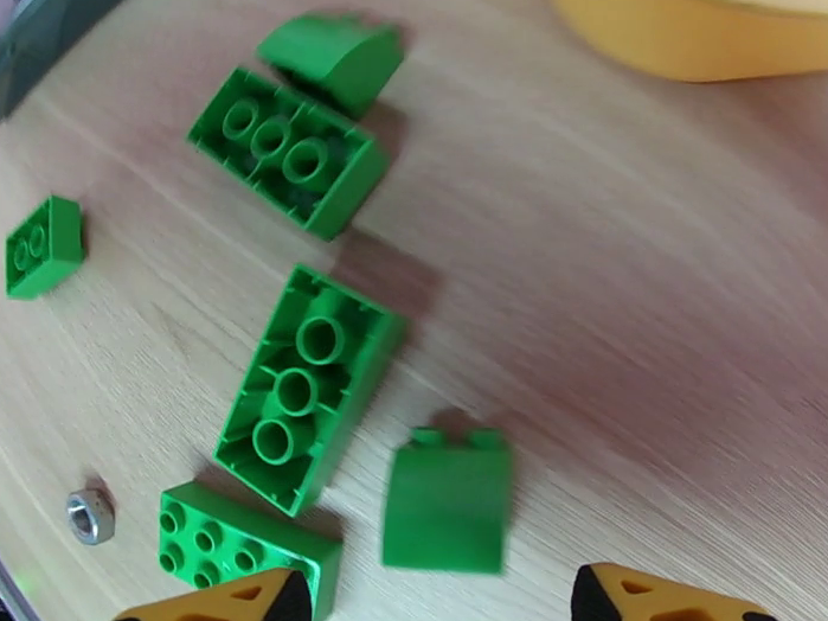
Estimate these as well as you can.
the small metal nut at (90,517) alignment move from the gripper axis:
left 15 centimetres, down 5 centimetres
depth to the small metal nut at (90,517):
16 centimetres
